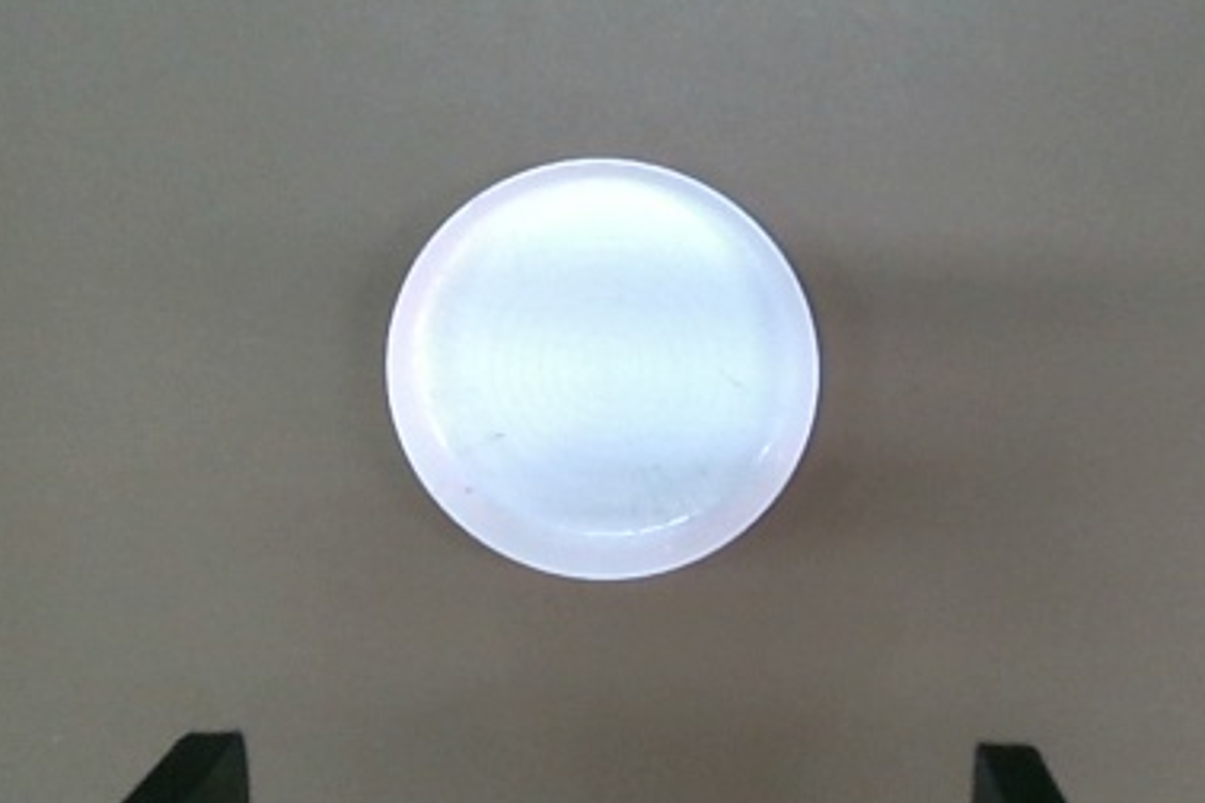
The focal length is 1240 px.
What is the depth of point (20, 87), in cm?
52.9
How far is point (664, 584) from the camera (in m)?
0.566
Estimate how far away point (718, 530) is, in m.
0.545
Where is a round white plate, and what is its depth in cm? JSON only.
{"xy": [600, 368], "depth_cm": 54.0}
